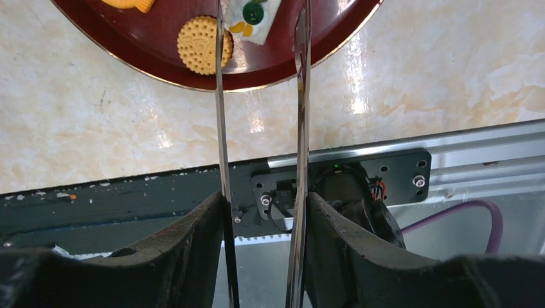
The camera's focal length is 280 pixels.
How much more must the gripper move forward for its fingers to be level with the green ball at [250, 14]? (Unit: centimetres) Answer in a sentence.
Projected onto the approach axis, the distance from the fingertips to the green ball at [250, 14] comes to 11.3 cm.
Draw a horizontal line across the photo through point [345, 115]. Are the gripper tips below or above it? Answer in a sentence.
The gripper tips appear below point [345, 115] in the photo.
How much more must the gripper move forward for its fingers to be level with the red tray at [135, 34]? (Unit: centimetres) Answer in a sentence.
Projected onto the approach axis, the distance from the fingertips to the red tray at [135, 34] comes to 16.4 cm.
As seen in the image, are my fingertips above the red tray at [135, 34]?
No.
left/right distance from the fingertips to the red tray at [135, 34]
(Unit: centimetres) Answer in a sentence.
To be in line with the red tray at [135, 34], the fingertips should slide 12.0 cm left.
